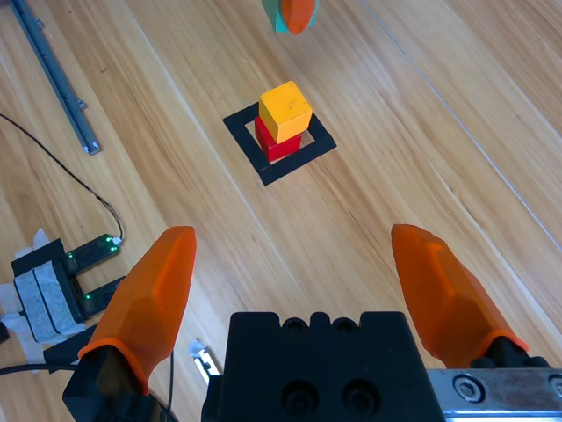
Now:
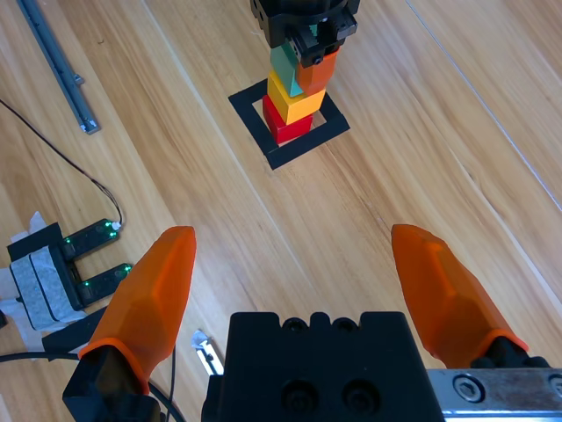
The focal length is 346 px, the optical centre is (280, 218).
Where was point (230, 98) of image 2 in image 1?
[224, 120]
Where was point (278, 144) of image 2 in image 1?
[270, 162]
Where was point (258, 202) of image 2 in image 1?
[252, 216]
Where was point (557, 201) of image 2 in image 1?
[531, 211]
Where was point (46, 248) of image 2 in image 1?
[49, 263]
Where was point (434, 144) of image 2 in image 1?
[415, 160]
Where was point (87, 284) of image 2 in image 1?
[88, 297]
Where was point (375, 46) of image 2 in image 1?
[358, 71]
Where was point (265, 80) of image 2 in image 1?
[257, 103]
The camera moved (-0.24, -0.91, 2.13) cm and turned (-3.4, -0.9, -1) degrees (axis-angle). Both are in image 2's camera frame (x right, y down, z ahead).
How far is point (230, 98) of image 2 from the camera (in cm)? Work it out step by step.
In image 1: (224, 120)
Lens distortion: small
Corrected for the turn = (224, 120) rotated by (3.4, 0.9, 1) degrees = (230, 97)
Parallax in y = 97 - 98 = -1 px, too small to triangulate
Depth by eye ≈ 39.6 cm
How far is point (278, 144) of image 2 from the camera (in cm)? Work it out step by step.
In image 1: (270, 162)
Lens distortion: small
Corrected for the turn = (270, 162) rotated by (3.4, 0.9, 1) degrees = (277, 141)
Parallax in y = 141 - 144 = -3 px, too small to triangulate
Depth by eye ≈ 38.7 cm
